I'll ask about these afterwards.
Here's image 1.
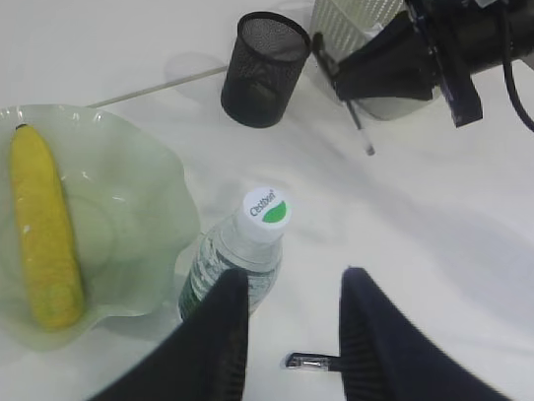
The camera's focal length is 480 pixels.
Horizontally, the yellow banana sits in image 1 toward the left.
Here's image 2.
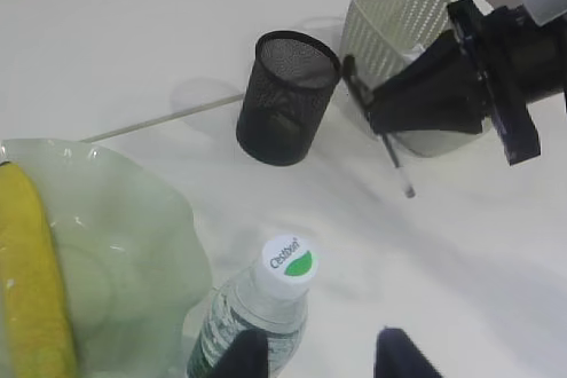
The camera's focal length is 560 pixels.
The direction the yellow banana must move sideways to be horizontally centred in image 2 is right.
